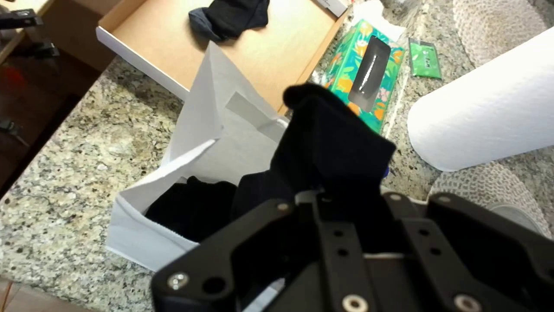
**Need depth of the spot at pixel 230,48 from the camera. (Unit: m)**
0.616 m

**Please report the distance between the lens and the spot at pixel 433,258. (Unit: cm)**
8.5 cm

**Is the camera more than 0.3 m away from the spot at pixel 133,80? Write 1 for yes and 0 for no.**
1

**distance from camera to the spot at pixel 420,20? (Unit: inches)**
27.5 in

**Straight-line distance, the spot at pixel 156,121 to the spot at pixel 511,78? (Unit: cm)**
52.8 cm

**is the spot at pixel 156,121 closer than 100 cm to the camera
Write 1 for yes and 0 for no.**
1

